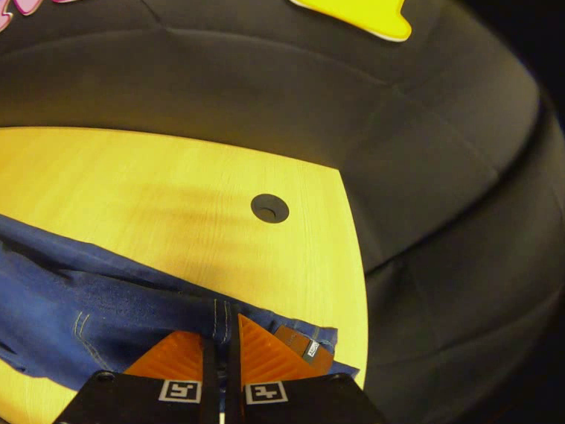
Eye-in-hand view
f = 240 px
| the surface at x=335, y=161 ↔ the jeans seen at x=50, y=296 distance (meters) | 0.452 |
| closer: the surface at x=111, y=303 or the surface at x=286, y=80 | surface at x=111, y=303 |
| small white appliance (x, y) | Not visible |
| the surface at x=289, y=223 depth from viewpoint (meters) | 0.325 |
